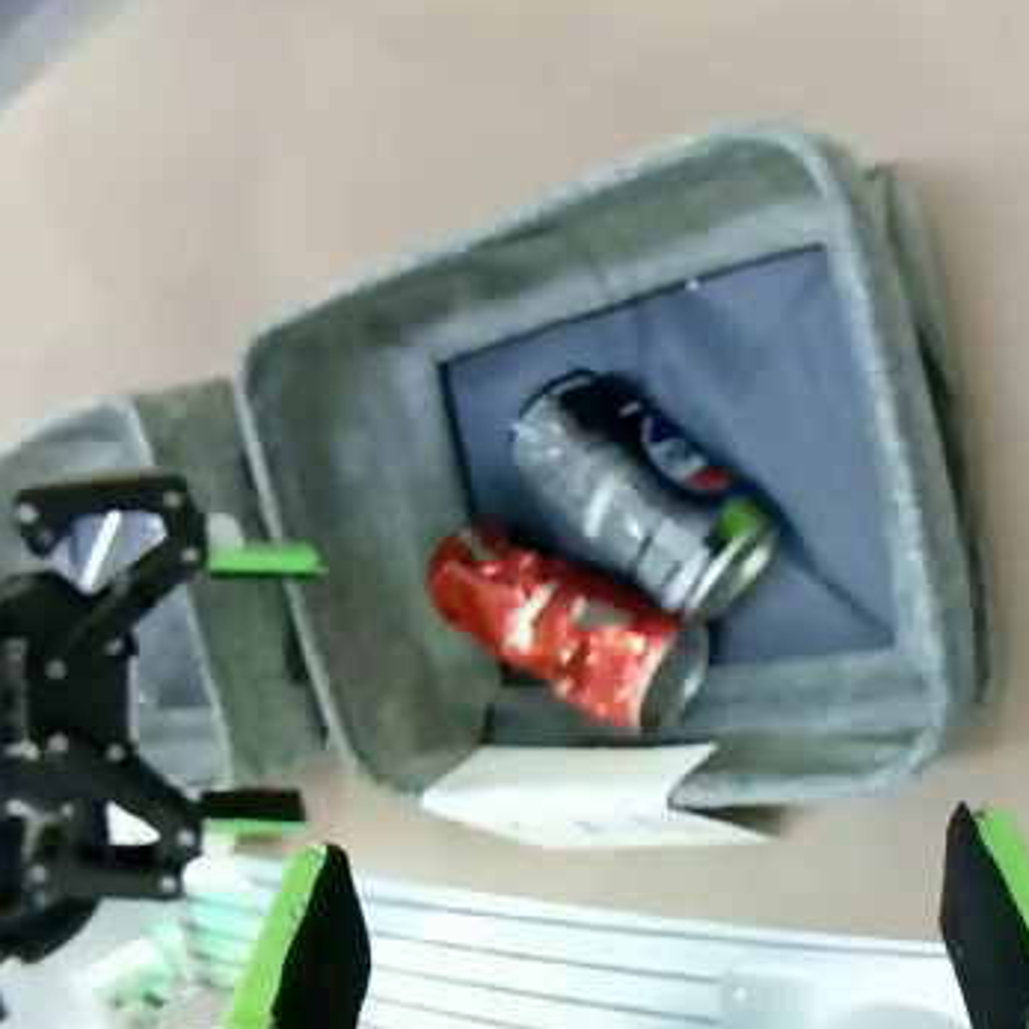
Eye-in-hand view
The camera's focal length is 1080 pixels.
If the grey basket @ (339, 392) were slid straight up to the top edge of the photo, would it still be in the left half?

yes

The grey basket @ (339, 392) sits toward which compass direction, west or east, if this photo was taken with the camera level and looking north?

west

